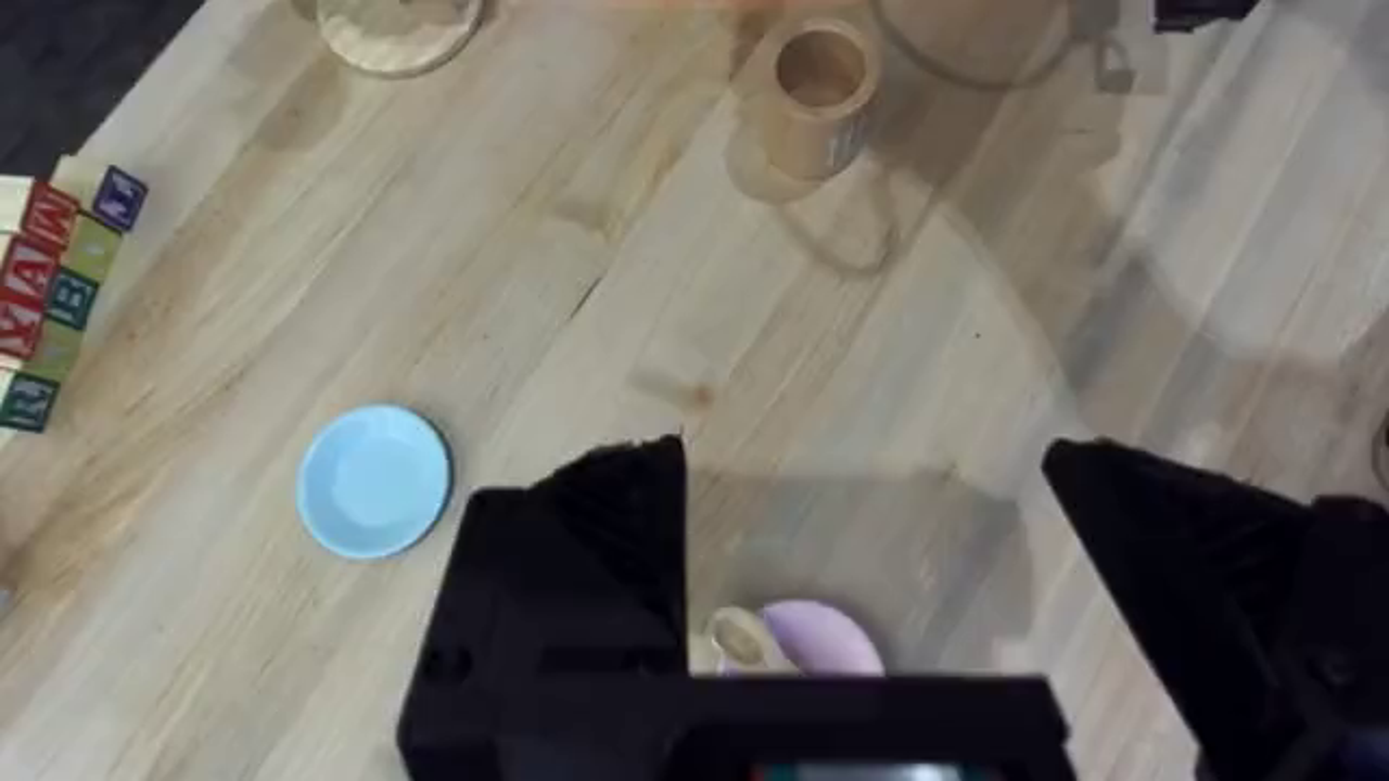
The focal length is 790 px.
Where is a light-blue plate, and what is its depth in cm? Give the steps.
Location: (374, 469)
Edges: (298, 482), (450, 482)
Size in the image = 450 - 298 = 152 px
Real size ≈ 7.9 cm
Distance = focal length × real size / size in the image = 790 × 7.9 / 152 = 41.1 cm
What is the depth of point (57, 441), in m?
0.429
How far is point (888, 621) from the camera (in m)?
0.383
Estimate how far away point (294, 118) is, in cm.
46.6
